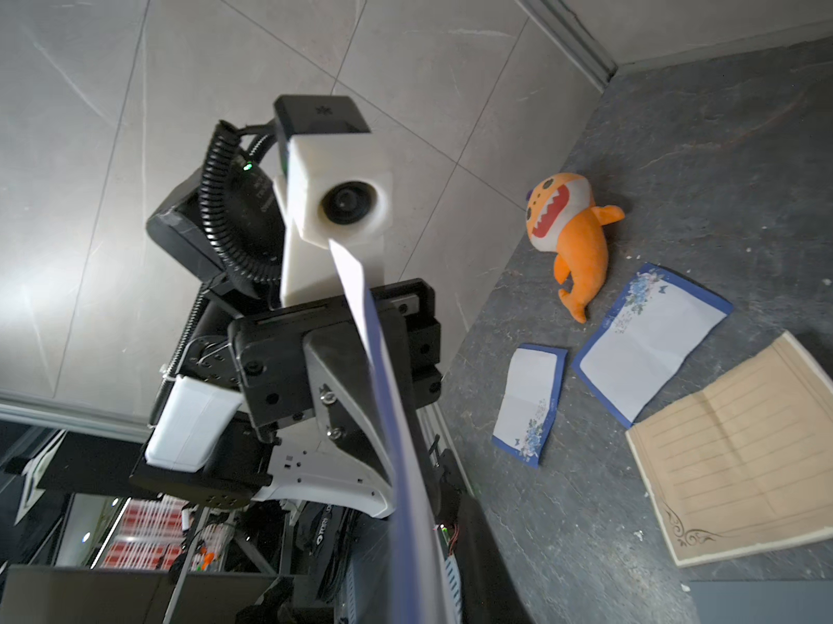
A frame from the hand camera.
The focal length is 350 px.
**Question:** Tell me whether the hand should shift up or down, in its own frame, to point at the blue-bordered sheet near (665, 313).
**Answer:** Move the gripper down.

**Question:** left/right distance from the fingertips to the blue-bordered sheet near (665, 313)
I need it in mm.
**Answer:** About 259 mm to the right.

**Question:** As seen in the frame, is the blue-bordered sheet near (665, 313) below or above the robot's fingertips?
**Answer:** The blue-bordered sheet near (665, 313) appears above the robot's fingertips in the frame.

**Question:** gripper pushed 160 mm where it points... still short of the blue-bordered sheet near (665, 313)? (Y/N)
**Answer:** Y.

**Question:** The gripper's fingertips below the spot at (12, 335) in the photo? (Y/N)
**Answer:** Y.

